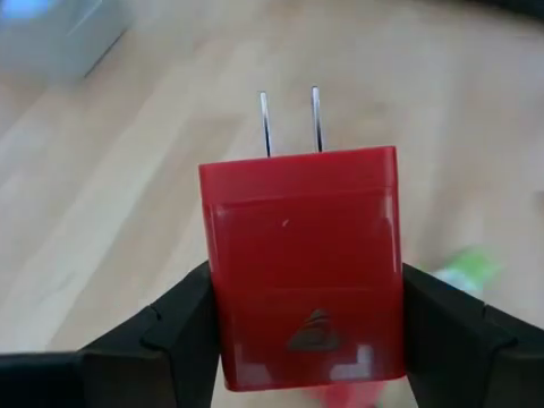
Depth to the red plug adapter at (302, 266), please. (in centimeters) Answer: Close to 8.4cm.
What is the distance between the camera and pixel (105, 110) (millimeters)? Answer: It's about 344mm away.
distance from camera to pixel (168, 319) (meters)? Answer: Pixel (168, 319) sits about 0.070m away.
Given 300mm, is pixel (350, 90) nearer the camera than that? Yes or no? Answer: no
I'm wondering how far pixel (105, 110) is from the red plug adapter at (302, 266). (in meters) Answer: Roughly 0.324m.
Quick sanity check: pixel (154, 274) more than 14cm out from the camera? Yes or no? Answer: yes
